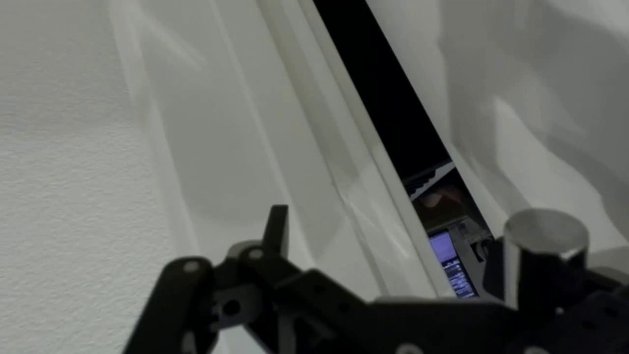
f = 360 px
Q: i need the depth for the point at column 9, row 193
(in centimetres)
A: 33.2 centimetres.
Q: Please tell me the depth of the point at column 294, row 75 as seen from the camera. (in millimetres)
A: 237 millimetres.
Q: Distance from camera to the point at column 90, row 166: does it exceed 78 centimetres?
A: Nope.
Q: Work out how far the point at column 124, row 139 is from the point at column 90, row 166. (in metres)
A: 0.040 metres.
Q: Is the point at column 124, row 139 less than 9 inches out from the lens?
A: Nope.
